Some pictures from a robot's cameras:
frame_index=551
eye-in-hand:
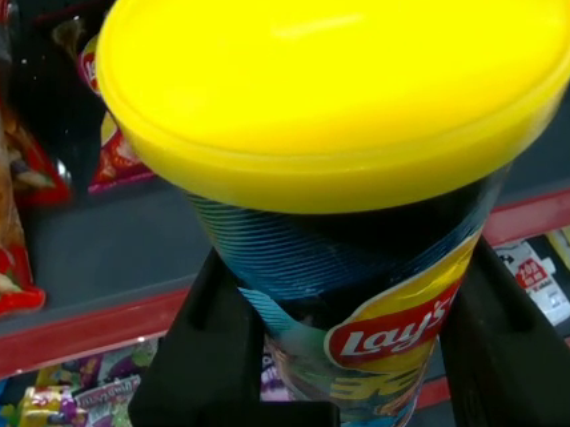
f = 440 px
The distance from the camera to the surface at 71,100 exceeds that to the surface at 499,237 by 5 inches.
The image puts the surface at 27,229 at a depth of 20 inches.
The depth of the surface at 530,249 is 32 inches.
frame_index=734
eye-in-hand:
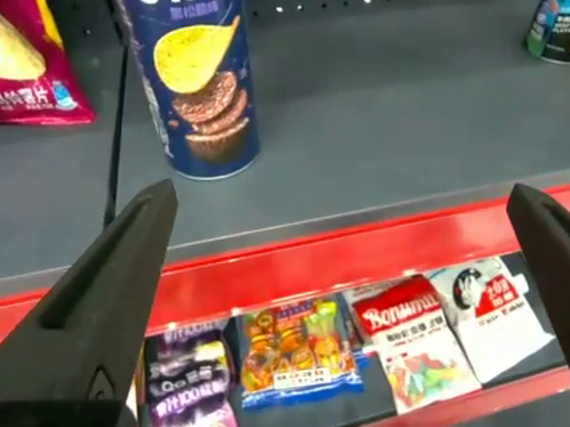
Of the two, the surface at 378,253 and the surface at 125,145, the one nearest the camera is the surface at 378,253.
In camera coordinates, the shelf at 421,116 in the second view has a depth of 14 inches.
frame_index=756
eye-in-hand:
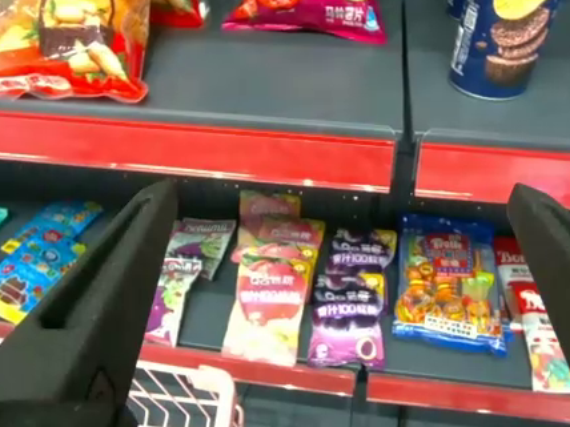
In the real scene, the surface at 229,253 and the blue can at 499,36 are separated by 22 inches, point to point.
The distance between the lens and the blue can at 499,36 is 13 inches.
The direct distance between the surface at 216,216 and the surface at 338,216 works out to 9 inches.
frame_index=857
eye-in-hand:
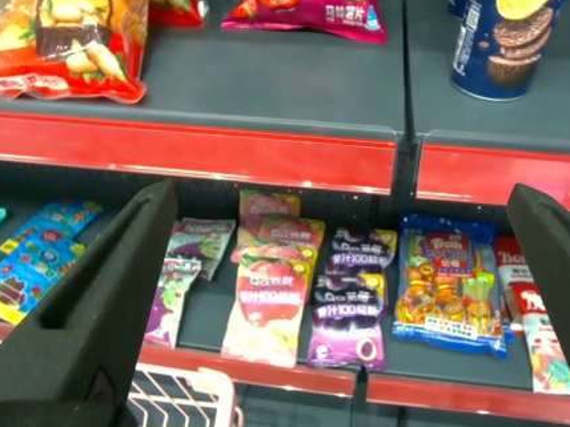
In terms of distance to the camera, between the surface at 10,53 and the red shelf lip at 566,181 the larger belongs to the surface at 10,53.
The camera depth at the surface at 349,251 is 29 inches.
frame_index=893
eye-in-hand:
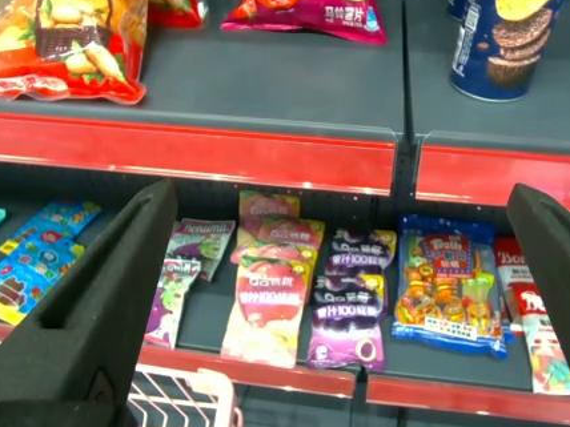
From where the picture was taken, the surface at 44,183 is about 36 inches away.
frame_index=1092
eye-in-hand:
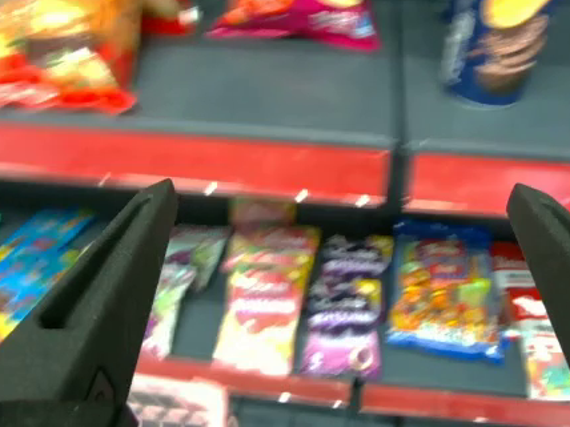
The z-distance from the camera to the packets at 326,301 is 27 inches.
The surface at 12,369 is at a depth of 3 inches.
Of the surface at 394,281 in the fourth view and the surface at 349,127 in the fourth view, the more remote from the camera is the surface at 394,281 in the fourth view.
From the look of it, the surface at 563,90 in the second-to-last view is 14 inches from the camera.
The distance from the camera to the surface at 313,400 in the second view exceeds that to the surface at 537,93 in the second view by 9 inches.
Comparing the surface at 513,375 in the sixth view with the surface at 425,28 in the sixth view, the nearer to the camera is the surface at 425,28 in the sixth view.
